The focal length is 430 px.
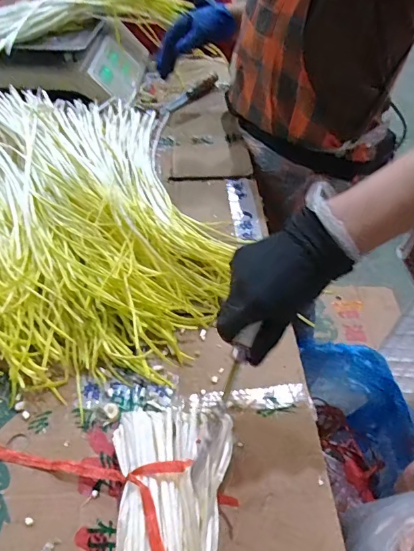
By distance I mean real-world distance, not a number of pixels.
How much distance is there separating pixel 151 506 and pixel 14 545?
5.49 inches

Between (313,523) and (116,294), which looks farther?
(116,294)

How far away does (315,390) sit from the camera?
127.7 centimetres

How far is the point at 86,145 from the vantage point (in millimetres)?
717

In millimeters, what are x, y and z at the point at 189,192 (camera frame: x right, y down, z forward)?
(-29, -138, 735)

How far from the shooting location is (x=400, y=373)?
133.5cm

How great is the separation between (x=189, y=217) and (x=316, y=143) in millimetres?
257

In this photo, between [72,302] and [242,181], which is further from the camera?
[242,181]

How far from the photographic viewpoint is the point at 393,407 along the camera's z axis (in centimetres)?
109.0

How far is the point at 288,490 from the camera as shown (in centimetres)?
41.2

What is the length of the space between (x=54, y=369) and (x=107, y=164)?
0.366 metres

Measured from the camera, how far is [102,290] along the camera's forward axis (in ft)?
1.638

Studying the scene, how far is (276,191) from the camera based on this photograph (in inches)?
31.69

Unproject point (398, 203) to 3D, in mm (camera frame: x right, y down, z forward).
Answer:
(145, -54, 336)

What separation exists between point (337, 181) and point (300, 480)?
0.542 metres

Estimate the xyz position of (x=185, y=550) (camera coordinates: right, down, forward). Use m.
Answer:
(-0.017, 0.215, 0.326)

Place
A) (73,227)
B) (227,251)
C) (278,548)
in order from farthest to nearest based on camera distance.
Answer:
1. (227,251)
2. (73,227)
3. (278,548)

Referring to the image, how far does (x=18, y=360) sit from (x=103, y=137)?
17.60 inches

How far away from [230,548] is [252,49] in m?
0.712

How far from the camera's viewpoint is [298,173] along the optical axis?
0.789 metres

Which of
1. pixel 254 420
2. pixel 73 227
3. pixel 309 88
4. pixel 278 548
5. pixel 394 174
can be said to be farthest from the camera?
pixel 309 88

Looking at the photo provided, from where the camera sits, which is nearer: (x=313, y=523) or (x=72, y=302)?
(x=313, y=523)

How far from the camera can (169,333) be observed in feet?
1.707
